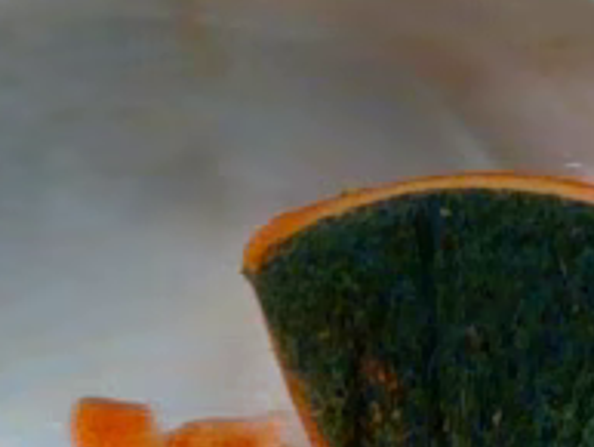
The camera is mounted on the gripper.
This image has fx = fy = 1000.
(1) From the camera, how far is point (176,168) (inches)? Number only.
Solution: 4.9
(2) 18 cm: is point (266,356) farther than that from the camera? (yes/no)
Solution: no
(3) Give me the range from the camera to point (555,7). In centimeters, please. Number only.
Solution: 11.8
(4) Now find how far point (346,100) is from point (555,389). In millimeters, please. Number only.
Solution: 55
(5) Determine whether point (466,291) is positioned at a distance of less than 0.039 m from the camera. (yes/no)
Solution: no
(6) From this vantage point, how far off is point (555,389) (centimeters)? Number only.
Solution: 8.6
